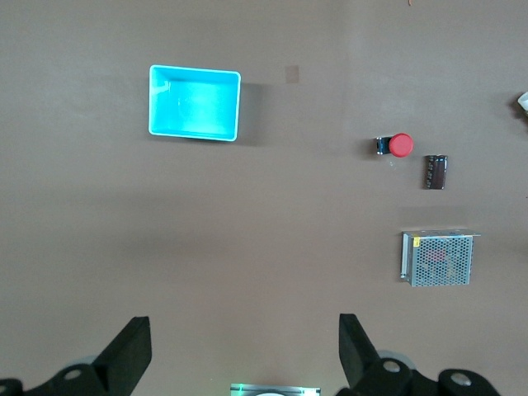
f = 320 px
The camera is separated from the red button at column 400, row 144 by 50.9 centimeters.
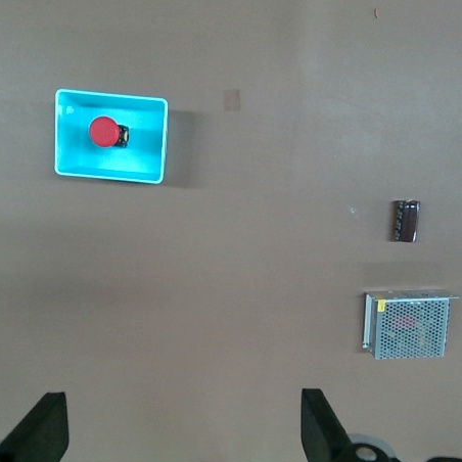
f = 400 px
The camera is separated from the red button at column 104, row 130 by 50.0 centimeters.
